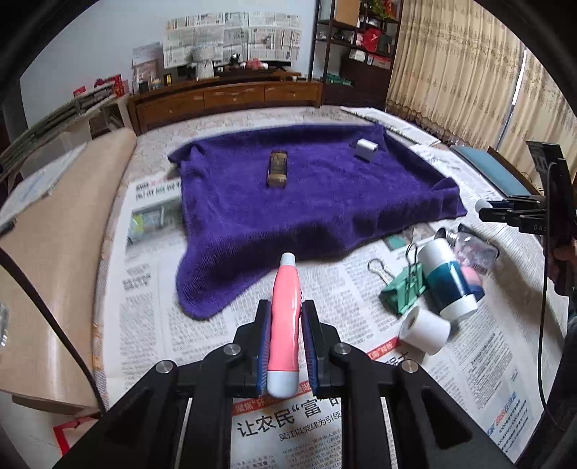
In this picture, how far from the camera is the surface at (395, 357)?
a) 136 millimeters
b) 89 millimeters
a) 136 millimeters
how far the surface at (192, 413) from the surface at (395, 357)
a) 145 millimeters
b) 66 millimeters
a) 145 millimeters
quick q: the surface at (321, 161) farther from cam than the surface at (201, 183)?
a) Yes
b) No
a) Yes
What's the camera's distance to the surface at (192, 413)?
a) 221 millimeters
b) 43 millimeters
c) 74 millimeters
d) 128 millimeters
b) 43 millimeters
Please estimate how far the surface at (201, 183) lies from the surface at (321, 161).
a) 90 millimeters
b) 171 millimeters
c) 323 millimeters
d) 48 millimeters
b) 171 millimeters
